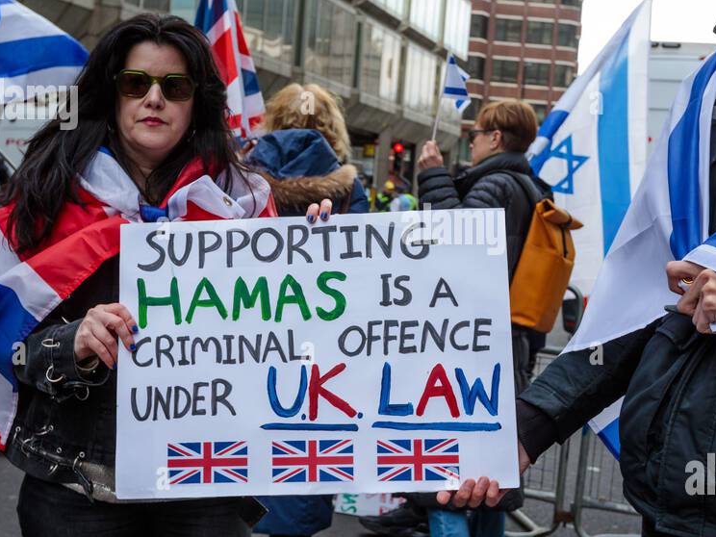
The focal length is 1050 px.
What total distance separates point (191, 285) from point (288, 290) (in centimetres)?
22

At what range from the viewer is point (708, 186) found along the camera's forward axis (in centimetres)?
200

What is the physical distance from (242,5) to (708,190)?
29539 mm

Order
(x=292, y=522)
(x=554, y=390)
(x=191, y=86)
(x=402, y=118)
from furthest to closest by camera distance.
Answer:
1. (x=402, y=118)
2. (x=292, y=522)
3. (x=191, y=86)
4. (x=554, y=390)

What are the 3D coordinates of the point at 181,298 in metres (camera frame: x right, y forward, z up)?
(-0.39, 2.40, -0.07)

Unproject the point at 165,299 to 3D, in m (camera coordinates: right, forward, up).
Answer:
(-0.43, 2.39, -0.07)

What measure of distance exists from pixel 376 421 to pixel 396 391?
0.08 meters

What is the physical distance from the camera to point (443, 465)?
7.41 ft

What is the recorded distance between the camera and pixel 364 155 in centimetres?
4456

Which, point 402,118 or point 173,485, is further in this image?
point 402,118

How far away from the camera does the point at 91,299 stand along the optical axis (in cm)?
256

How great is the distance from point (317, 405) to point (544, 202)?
2502 mm

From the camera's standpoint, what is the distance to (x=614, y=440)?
8.42ft

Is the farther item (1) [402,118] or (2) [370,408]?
(1) [402,118]

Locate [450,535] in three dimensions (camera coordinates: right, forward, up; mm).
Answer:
(385, 4309, -1107)

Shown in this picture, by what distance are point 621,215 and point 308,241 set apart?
10.8 feet

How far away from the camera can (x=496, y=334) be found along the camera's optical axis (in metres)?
2.29

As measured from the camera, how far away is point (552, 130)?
5.72m

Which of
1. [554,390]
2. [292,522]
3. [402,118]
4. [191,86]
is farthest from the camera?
[402,118]

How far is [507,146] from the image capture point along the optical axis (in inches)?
193

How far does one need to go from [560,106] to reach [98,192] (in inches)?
147

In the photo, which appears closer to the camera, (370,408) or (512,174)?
(370,408)

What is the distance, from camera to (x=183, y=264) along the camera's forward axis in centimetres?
241
